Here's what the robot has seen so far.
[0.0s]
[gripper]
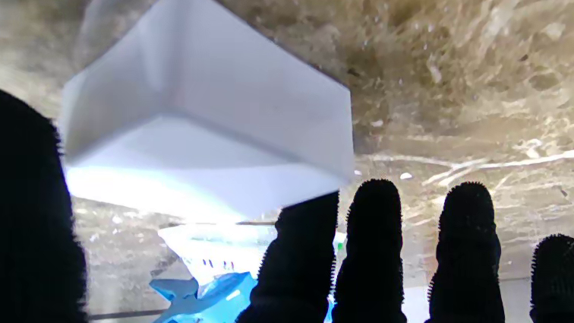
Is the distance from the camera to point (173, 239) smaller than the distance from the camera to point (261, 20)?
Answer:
no
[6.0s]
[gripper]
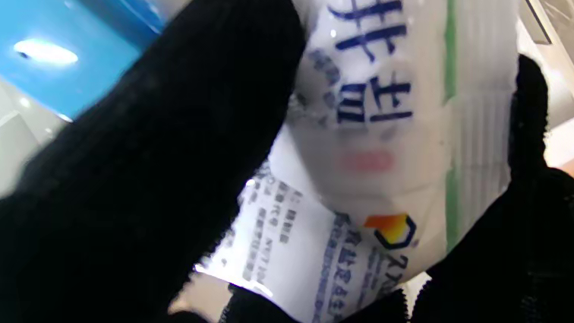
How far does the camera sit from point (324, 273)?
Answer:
approximately 8.9 centimetres
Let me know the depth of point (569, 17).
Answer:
approximately 37.6 centimetres
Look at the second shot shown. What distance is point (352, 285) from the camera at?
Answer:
approximately 8.9 centimetres
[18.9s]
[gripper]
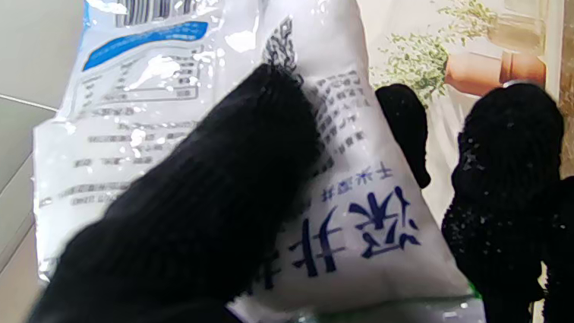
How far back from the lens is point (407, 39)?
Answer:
approximately 68.7 centimetres
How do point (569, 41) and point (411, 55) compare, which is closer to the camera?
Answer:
point (569, 41)
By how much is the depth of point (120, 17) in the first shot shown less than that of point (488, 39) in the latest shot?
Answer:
56.3 centimetres
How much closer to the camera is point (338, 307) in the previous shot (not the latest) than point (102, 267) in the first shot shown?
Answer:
25.5 centimetres
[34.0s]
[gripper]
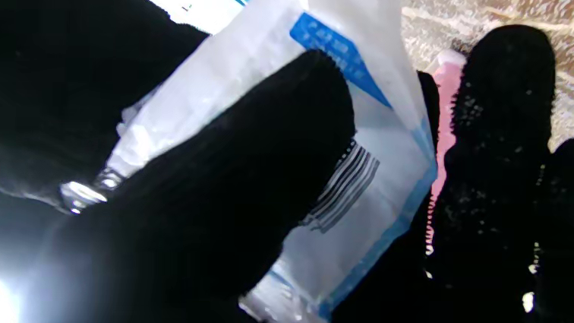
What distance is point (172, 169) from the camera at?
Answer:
approximately 7.2 centimetres
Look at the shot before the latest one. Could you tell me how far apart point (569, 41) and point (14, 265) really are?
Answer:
approximately 73.5 centimetres
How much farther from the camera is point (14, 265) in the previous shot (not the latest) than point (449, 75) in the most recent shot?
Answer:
32.3 centimetres
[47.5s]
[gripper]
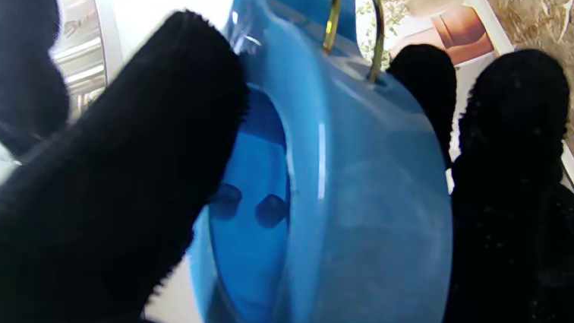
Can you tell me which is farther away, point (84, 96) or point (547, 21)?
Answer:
point (84, 96)
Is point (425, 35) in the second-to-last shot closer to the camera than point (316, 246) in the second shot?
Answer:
no
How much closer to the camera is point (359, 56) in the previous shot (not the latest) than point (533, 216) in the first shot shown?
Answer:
15.9 centimetres
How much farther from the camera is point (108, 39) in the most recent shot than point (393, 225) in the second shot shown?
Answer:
74.9 centimetres
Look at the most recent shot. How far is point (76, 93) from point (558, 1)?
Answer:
approximately 75.6 centimetres
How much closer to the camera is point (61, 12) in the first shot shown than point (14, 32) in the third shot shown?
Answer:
61.5 centimetres
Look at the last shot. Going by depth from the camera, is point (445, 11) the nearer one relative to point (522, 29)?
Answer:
no
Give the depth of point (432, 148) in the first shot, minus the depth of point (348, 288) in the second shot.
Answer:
7.4 centimetres
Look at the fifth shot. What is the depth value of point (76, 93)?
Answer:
approximately 78.6 centimetres
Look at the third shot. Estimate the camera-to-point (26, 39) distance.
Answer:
approximately 70.4 centimetres
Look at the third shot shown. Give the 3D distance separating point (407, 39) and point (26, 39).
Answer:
approximately 61.1 centimetres
